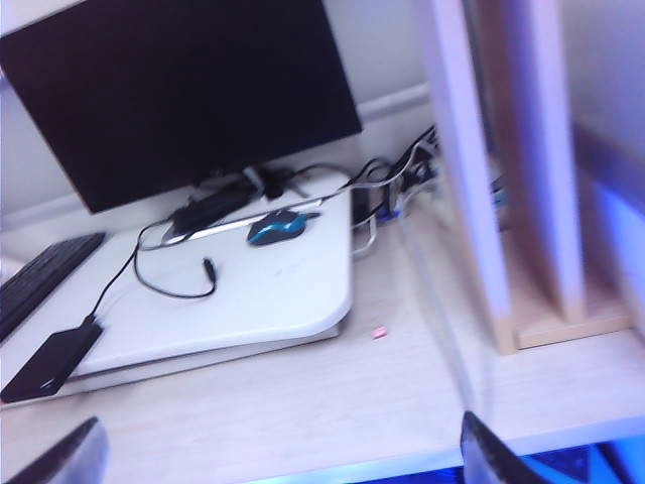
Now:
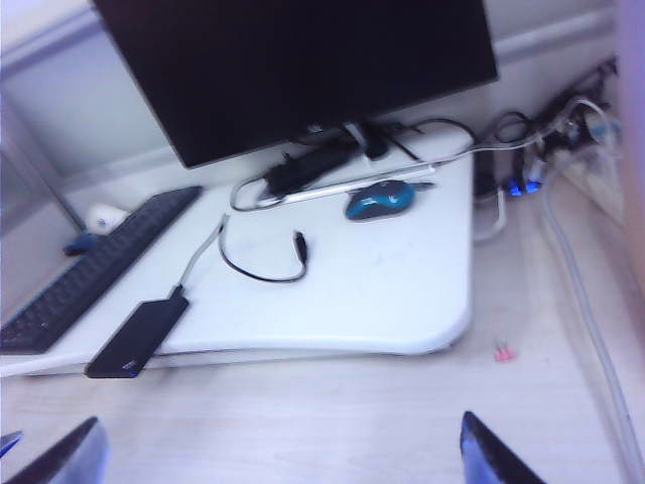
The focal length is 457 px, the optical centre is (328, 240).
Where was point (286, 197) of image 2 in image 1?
[192, 234]
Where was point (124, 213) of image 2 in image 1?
[21, 263]
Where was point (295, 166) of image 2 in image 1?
[199, 207]
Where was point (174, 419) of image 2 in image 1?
hidden
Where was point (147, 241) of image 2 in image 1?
[51, 284]
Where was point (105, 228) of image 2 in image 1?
[1, 278]
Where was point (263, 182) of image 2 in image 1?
[168, 223]
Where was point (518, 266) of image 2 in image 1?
[387, 271]
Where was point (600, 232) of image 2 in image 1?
[444, 241]
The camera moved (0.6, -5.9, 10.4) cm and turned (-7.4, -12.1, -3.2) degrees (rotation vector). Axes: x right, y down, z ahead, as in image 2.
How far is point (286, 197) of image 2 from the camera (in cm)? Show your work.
Match in image 1: (192, 234)
Lens distortion: small
Corrected for the turn = (192, 234) rotated by (7.4, 12.1, 3.2) degrees = (294, 171)
Disparity in y = 171 - 197 = -26 px
Pixels from centre = 171 - 240 = -69 px
Depth = (focal length · move down - pixels from centre · move ahead) / disparity = (457 · (-5.9) - (-69) · 10.4) / (-26) = (-2696.3 - (-717.6)) / (-26) = -1978.7 / (-26) = 76.1 cm
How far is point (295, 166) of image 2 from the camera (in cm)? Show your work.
Match in image 1: (199, 207)
Lens distortion: small
Corrected for the turn = (199, 207) rotated by (7.4, 12.1, 3.2) degrees = (301, 144)
Disparity in y = 144 - 166 = -22 px
Pixels from centre = 144 - 240 = -96 px
Depth = (focal length · move down - pixels from centre · move ahead) / disparity = (457 · (-5.9) - (-96) · 10.4) / (-22) = (-2696.3 - (-998.4)) / (-22) = -1697.9 / (-22) = 77.2 cm
